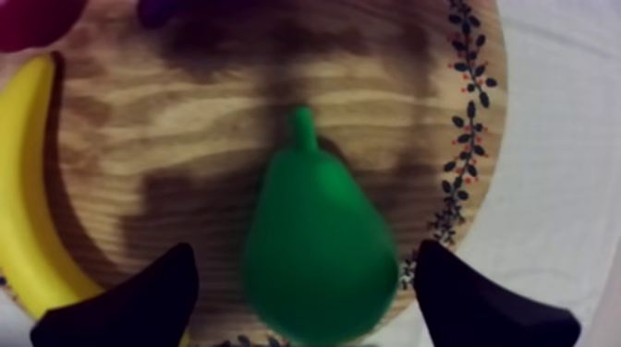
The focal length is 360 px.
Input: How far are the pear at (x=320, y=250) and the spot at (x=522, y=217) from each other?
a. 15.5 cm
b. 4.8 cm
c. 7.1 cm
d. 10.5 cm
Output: a. 15.5 cm
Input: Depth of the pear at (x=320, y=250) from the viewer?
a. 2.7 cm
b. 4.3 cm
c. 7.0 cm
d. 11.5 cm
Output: d. 11.5 cm
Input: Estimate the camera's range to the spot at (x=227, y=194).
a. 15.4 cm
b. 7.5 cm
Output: a. 15.4 cm
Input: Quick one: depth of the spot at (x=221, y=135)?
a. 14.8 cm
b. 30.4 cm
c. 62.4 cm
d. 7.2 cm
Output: a. 14.8 cm
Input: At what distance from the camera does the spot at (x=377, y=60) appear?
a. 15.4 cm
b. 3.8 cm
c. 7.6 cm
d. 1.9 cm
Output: a. 15.4 cm
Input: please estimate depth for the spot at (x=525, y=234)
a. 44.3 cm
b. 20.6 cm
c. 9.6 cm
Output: b. 20.6 cm
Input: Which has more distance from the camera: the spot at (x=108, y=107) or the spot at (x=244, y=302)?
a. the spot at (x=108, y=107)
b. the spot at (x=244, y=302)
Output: b. the spot at (x=244, y=302)
